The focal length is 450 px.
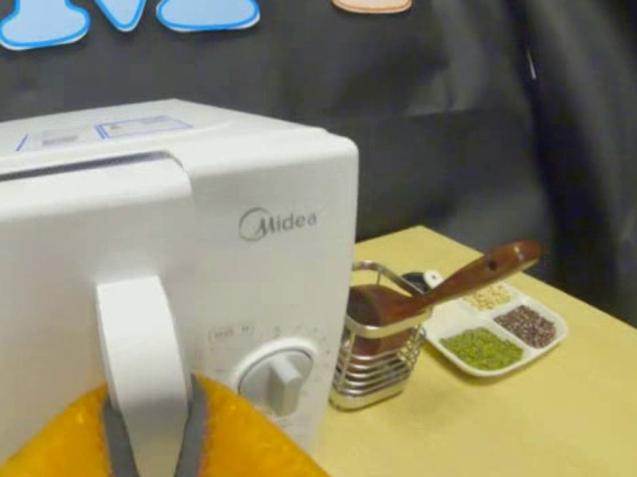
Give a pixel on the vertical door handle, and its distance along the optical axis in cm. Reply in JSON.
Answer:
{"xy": [145, 361], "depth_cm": 11.7}

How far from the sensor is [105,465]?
3.37 inches

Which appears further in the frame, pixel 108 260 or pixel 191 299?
pixel 191 299

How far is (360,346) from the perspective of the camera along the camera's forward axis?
344 millimetres

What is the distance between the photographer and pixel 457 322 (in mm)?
490

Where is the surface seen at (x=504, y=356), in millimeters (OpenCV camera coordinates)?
(211, 142, 427)

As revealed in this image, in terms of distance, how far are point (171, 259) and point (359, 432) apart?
0.951 ft

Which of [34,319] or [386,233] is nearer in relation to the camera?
[34,319]

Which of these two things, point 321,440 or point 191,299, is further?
point 321,440

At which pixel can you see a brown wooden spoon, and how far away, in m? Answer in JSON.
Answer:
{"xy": [465, 284], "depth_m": 0.300}

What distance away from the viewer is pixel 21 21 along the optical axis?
1.234 feet

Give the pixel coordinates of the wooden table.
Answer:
(547, 472)

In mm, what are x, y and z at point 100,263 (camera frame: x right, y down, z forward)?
(-72, 11, 132)

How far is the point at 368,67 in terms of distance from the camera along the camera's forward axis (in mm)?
662

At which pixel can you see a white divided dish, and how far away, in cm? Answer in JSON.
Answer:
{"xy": [497, 337], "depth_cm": 45.9}

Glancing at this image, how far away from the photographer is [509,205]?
903mm

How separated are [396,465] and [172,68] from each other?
56.3 centimetres

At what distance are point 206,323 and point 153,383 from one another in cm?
5.5

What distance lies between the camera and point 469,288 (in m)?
0.298

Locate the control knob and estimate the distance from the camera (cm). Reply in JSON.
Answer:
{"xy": [277, 375], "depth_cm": 20.2}

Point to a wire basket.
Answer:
(371, 348)

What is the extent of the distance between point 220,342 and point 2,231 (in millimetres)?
105

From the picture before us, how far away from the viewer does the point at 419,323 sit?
0.352 metres
